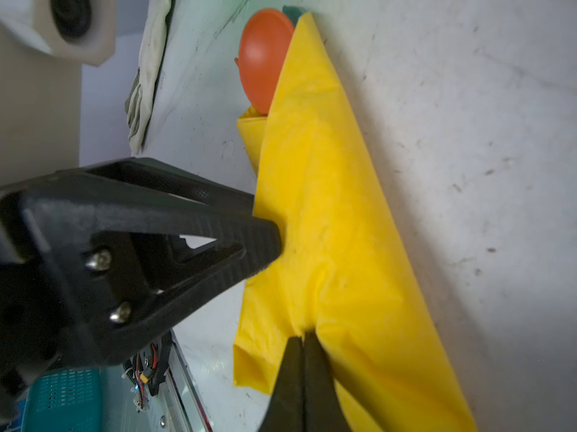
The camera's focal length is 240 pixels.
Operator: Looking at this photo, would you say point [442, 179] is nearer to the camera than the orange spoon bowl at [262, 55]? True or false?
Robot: True
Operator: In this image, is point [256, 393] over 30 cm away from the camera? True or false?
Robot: False
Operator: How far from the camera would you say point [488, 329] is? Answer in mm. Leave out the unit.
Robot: 62
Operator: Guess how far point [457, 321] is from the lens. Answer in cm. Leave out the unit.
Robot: 6.7
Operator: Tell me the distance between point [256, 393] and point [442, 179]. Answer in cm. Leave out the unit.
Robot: 14.0
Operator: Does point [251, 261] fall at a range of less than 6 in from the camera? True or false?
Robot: True
